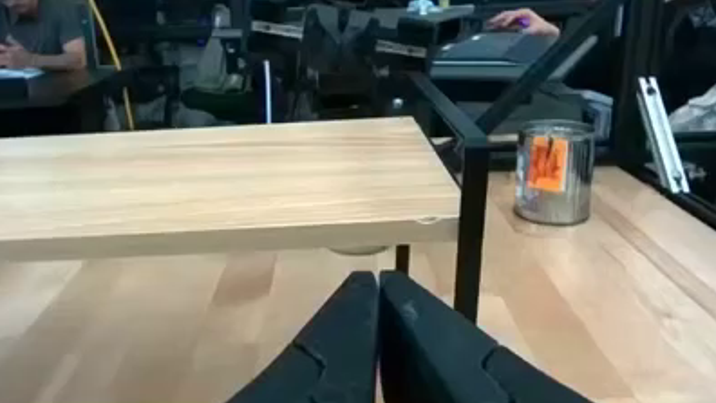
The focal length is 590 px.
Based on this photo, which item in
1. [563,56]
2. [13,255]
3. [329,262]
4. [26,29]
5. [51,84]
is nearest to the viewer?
[13,255]

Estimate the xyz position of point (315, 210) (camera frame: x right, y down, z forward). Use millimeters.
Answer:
(-20, 4, 268)

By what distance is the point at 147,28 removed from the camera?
3118 mm

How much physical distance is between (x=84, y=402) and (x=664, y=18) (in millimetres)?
744

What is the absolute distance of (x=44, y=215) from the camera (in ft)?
0.889

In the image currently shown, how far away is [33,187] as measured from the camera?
12.33 inches

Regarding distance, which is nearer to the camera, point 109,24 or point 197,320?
point 197,320

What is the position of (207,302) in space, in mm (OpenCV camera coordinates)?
(-125, 83, 477)

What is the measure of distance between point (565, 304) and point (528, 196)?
169 mm

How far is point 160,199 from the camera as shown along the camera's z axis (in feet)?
0.944

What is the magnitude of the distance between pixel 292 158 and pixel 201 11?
3081 millimetres

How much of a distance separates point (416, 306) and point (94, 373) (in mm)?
373

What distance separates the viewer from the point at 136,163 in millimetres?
348

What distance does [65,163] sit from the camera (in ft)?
1.158

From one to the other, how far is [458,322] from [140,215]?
0.714 ft

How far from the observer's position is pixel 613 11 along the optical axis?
0.718 m

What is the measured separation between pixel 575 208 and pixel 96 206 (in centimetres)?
46.9

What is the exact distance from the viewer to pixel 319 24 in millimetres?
541

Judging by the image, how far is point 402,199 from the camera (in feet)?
0.909

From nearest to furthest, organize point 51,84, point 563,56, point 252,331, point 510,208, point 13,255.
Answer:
point 13,255 < point 252,331 < point 510,208 < point 563,56 < point 51,84

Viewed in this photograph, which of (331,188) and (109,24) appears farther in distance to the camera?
(109,24)

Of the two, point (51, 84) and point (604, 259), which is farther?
point (51, 84)

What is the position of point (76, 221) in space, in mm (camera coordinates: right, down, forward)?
(-131, 9, 262)
